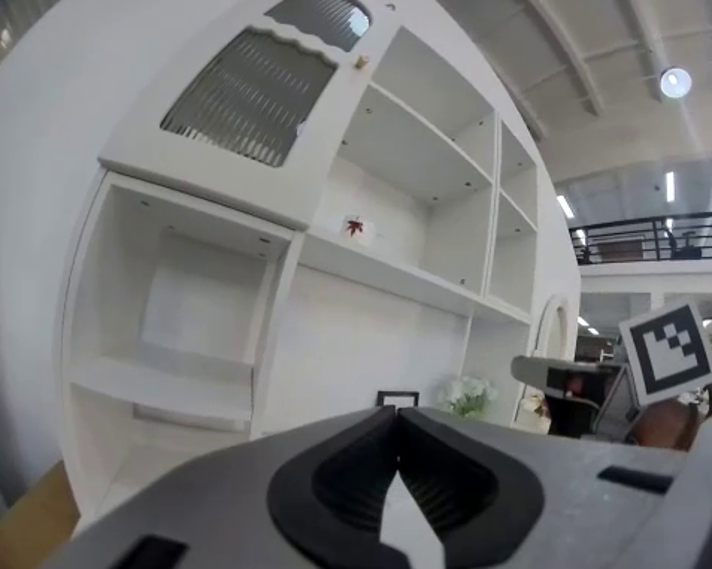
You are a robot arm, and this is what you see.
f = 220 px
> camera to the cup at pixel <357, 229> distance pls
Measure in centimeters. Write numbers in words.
forty-five centimetres
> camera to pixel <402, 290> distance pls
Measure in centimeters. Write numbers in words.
fifty-six centimetres
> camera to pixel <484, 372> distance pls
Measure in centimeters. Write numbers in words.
sixty-six centimetres
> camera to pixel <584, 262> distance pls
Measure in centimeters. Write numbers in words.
two hundred ninety-six centimetres
